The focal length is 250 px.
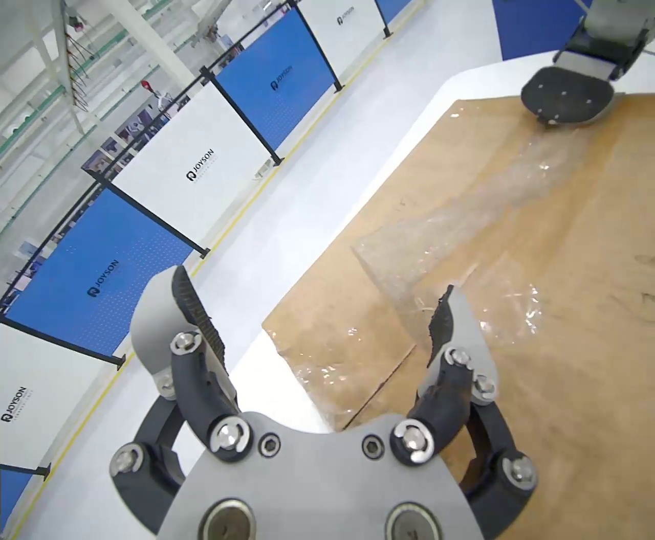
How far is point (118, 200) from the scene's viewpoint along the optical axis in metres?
2.159

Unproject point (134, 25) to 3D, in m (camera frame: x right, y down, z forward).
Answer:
(-1.707, -2.330, 2.014)

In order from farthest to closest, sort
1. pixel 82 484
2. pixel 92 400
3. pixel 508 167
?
pixel 92 400 → pixel 82 484 → pixel 508 167

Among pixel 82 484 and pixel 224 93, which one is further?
pixel 224 93

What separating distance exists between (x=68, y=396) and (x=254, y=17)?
29.394 ft

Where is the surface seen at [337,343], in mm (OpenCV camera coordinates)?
(13, 46, 168)

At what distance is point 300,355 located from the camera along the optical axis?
7.04 inches

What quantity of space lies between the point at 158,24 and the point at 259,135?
5784 mm

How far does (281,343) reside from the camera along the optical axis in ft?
0.634

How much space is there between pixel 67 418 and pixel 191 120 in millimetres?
3259

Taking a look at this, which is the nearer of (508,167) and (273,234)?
(508,167)

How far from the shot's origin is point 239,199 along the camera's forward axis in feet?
9.770

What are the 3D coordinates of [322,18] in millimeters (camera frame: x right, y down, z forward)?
(52, -3181, 2827)

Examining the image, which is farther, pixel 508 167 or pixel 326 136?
pixel 326 136

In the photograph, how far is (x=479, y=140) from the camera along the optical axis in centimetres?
20.1

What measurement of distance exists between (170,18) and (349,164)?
7.183 metres

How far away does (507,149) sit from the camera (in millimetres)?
181

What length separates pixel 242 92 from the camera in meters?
2.568

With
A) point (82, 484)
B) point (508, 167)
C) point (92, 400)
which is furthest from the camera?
point (92, 400)

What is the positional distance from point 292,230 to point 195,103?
5.549 ft

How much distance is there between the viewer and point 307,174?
247.4cm

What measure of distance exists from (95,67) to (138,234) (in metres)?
6.259

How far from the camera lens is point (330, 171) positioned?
2244 mm
